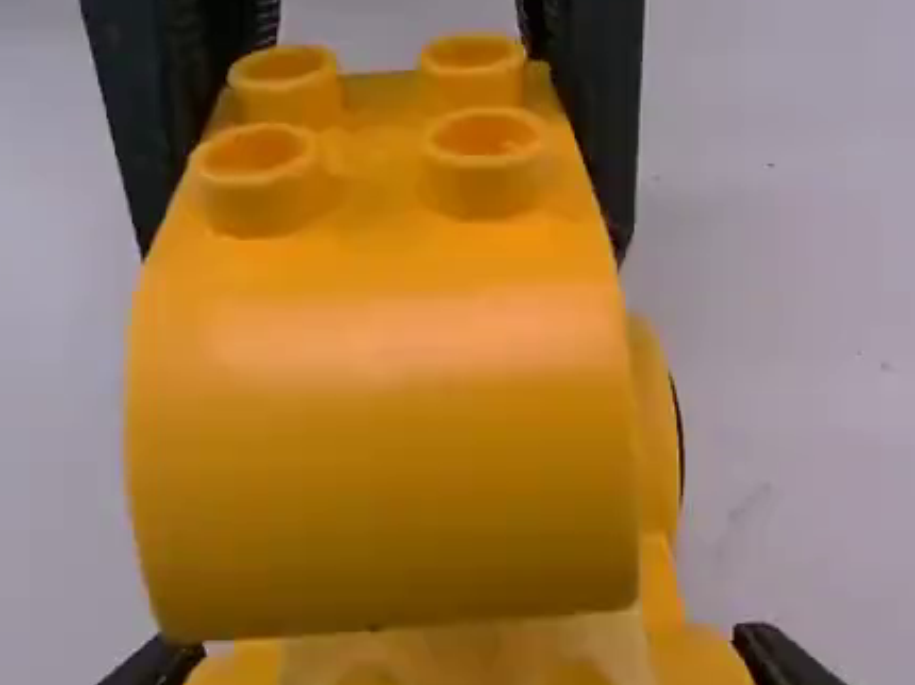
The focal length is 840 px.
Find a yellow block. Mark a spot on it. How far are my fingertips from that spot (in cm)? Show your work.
Where the fingertips would meet: at (481, 675), depth ≈ 9.5 cm
Yellow block: at (379, 375), depth ≈ 5.2 cm
Ahead = object depth − fingertip depth = 5.2 − 9.5 = -4.3 cm
Right of the fingertips ≈ -0.7 cm
Down from the fingertips ≈ -3.4 cm
Distance = √(ahead² + right² + down²) = √((-4.3)² + (-0.7)² + (-3.4)²) = 5.5 cm
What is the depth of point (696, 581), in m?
0.12
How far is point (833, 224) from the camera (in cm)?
17.7
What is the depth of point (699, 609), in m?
0.12
